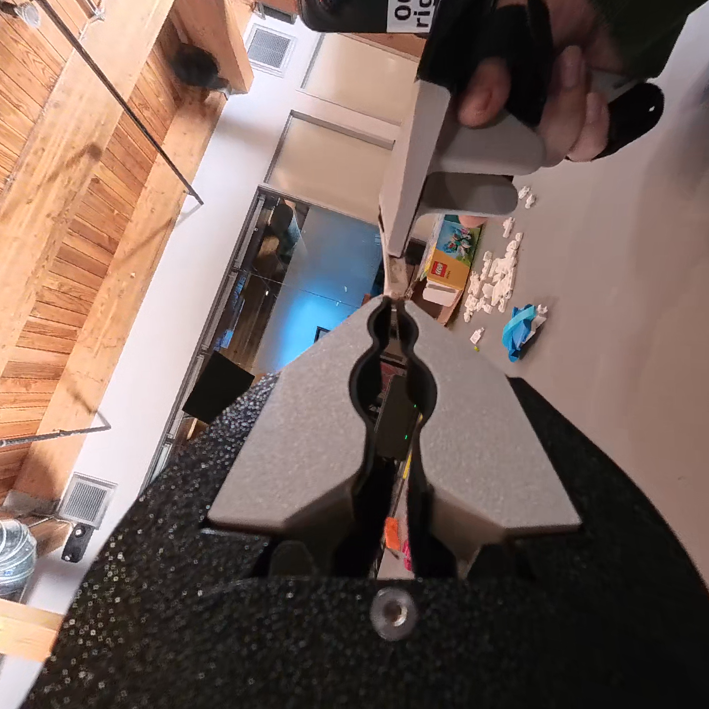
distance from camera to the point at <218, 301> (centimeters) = 420.7
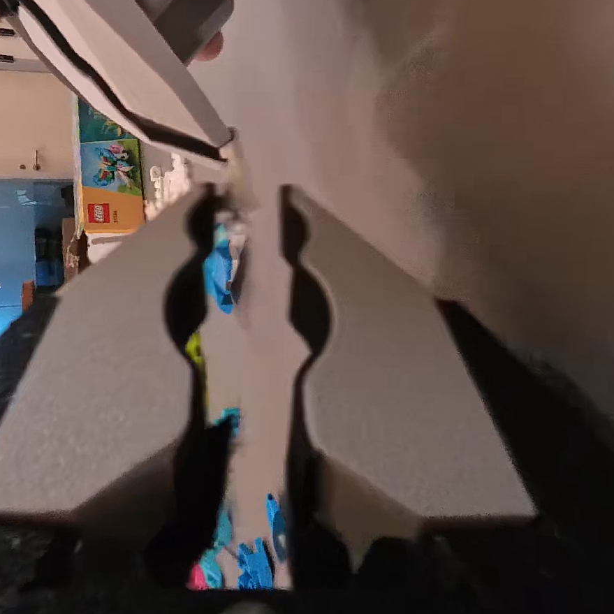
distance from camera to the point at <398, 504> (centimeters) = 6.9
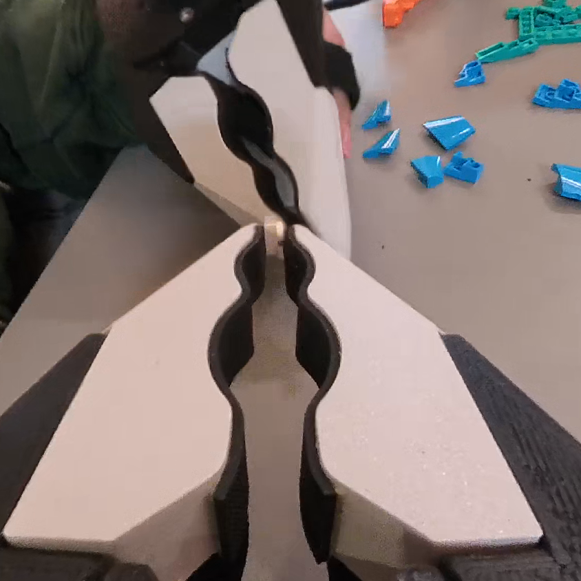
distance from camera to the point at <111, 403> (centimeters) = 8.2
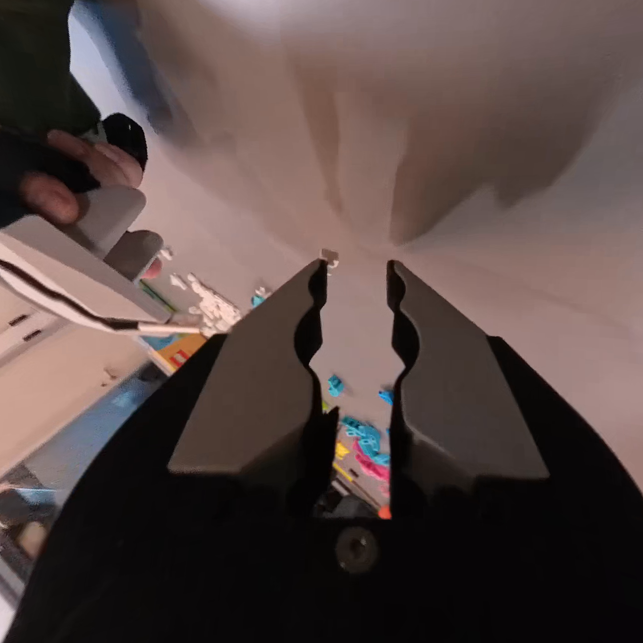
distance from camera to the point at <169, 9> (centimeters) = 14.9
